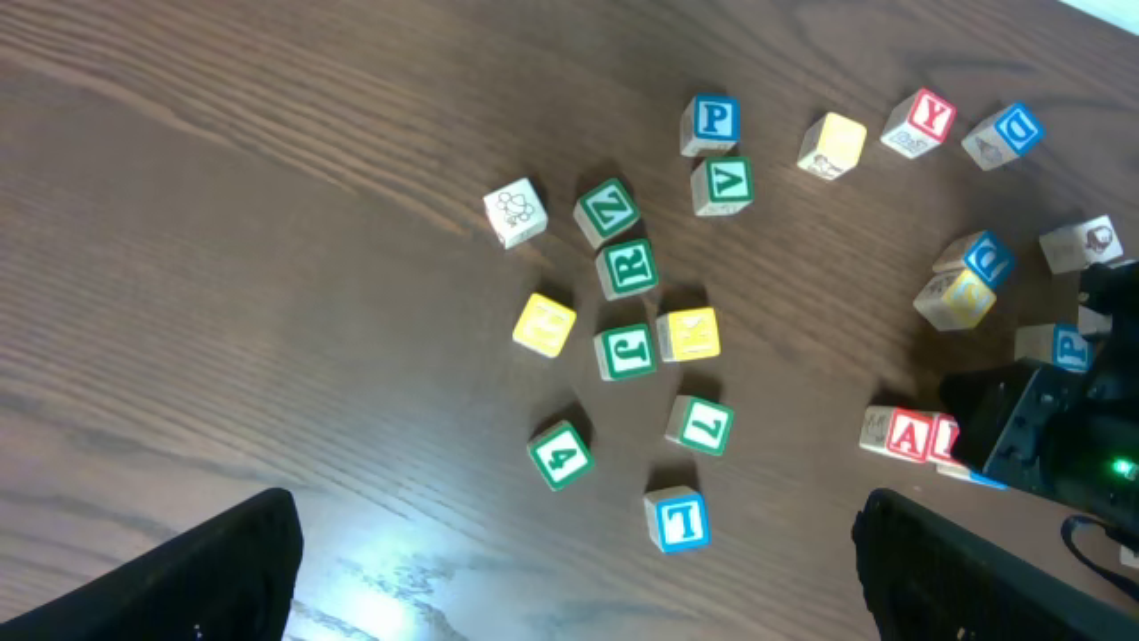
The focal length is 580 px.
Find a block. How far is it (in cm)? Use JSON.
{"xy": [828, 152], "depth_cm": 38.5}
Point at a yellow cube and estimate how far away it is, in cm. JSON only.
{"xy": [547, 319], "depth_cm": 35.1}
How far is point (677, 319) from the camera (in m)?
0.360
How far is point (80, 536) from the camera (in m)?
0.338
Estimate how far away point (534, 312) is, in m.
0.350
